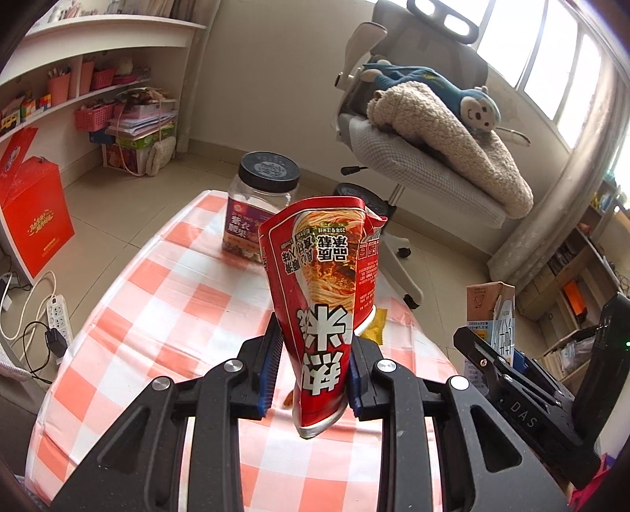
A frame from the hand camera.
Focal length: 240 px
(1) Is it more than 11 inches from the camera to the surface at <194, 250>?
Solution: Yes
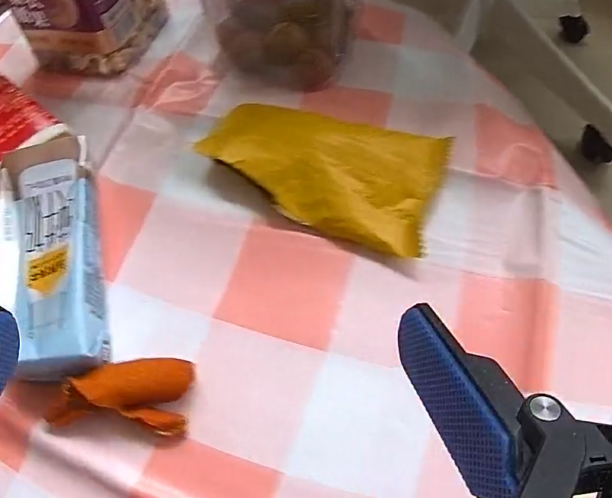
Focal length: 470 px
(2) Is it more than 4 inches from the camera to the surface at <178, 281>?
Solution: Yes
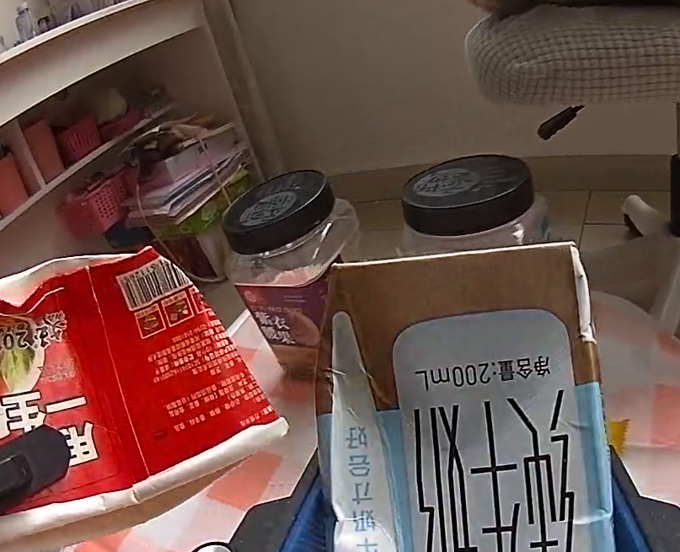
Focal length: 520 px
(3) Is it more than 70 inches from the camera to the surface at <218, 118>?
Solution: No
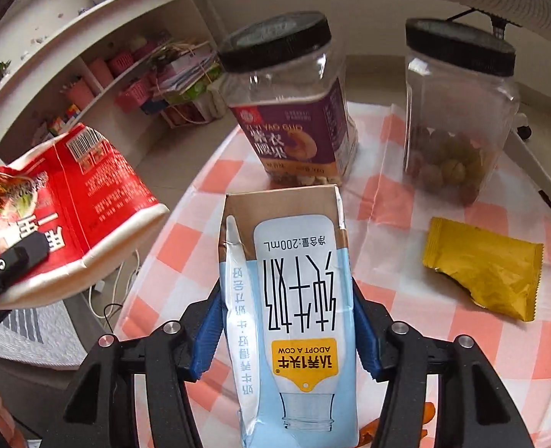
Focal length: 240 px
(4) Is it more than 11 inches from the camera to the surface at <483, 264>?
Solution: No
